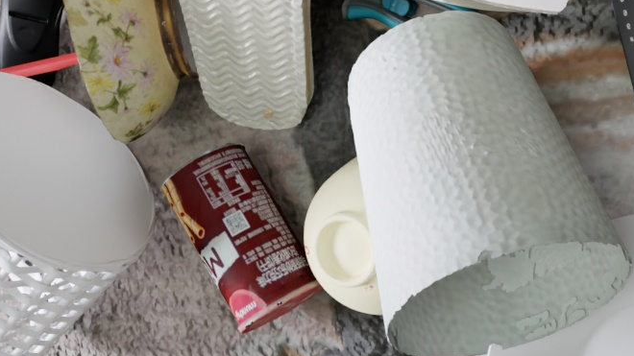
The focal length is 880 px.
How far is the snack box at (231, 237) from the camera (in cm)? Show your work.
Edge pixels: (198, 157), (284, 314)
Actual span ≈ 12.9 cm
Apparent span = √((284 - 198)² + (314 - 157)²) = 179 px
Distance = focal length × actual span / apparent span = 880 × 12.9 / 179 = 63.4 cm
